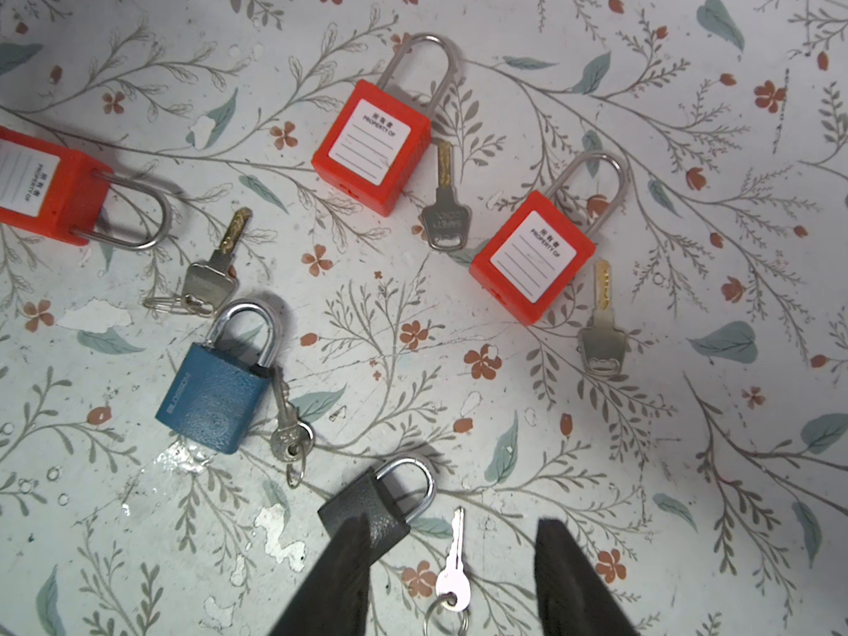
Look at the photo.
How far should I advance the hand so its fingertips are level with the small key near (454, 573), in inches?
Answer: approx. 2.3 inches
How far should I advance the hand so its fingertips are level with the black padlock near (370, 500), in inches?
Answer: approx. 2.7 inches
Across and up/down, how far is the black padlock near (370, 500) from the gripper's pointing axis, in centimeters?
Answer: 3.5 centimeters to the left, then 6.9 centimeters down
